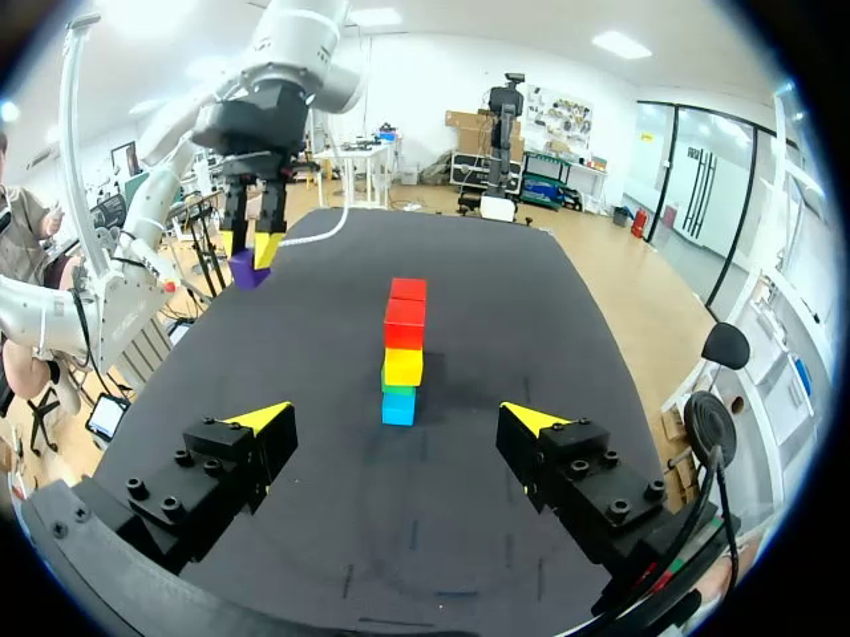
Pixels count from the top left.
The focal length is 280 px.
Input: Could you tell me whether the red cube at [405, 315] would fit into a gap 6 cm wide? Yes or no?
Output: yes
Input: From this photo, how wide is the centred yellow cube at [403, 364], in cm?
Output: The centred yellow cube at [403, 364]: about 3.2 cm.
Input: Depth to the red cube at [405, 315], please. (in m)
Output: 0.221 m or so.
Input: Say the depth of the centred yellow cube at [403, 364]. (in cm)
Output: Approximately 22.6 cm.
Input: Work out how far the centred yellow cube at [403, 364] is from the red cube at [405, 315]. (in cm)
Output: Close to 4.1 cm.
